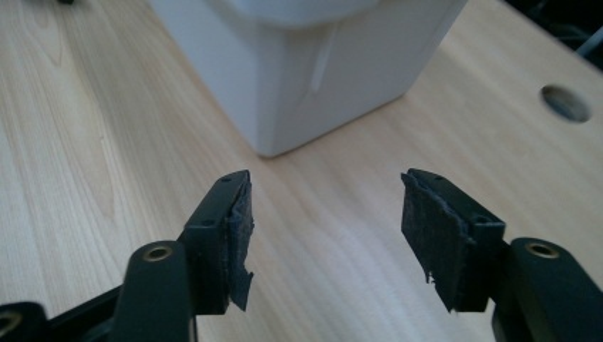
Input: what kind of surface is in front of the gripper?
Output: it's a light wood-grain surface, like a table or desk.
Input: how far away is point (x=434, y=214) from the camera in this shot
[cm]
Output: 8.3 cm.
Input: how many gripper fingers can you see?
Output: there are two gripper fingers in view.
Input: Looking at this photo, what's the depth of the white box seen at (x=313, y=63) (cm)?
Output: 15.8 cm.
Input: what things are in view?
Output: a pale grey or white plastic bin, a wooden tabletop with a round hole, and black gripper fingers
